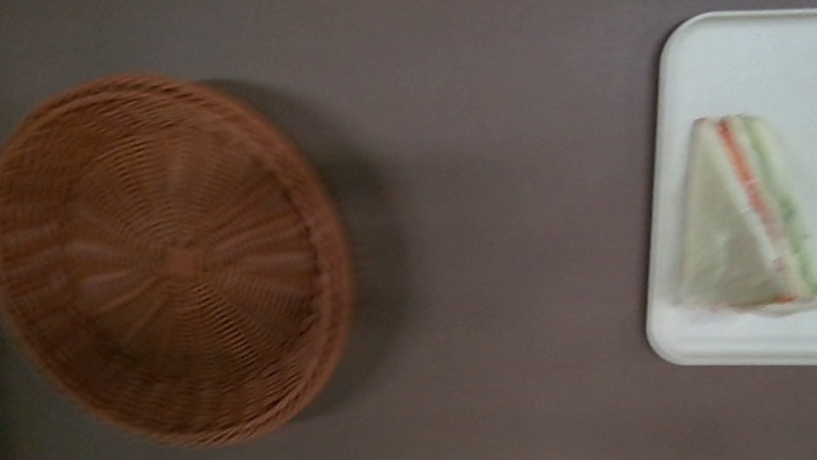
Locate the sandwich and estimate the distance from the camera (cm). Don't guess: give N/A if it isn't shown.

(748, 220), 43.9 cm

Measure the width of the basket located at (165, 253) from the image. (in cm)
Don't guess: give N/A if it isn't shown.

28.8 cm

